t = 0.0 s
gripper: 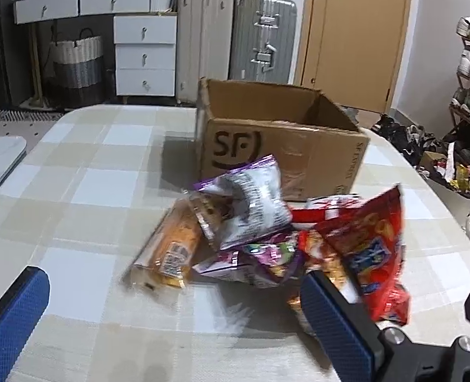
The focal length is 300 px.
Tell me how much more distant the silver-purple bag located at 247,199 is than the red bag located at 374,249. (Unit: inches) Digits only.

1.6

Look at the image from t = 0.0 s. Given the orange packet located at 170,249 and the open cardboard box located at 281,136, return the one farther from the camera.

open cardboard box

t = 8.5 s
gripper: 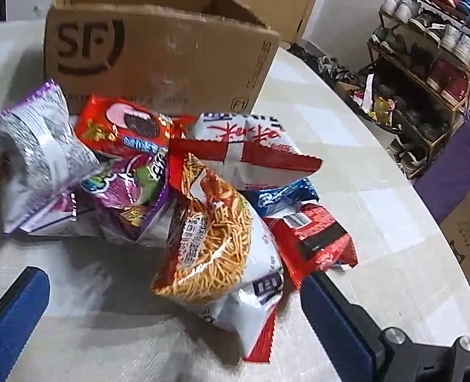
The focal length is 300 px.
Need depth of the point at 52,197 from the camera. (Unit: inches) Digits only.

6.4

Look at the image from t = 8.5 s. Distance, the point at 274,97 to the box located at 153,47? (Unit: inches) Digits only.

9.4

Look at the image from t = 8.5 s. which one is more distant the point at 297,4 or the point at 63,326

point at 297,4

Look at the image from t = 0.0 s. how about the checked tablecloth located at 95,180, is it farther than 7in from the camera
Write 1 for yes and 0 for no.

1

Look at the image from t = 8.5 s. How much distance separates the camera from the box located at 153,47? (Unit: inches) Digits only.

9.8

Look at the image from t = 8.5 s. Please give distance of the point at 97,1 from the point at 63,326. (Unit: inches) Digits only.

16.6

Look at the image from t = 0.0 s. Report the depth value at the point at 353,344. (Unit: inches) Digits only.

2.8

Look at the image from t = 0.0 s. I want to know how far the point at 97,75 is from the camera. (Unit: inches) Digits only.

73.7

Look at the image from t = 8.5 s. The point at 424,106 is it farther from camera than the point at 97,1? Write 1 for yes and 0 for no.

1

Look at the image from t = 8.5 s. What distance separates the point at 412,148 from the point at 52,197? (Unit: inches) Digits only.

86.0

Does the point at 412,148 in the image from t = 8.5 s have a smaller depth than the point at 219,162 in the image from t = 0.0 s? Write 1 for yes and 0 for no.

0

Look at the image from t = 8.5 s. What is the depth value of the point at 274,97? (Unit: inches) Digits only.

17.5

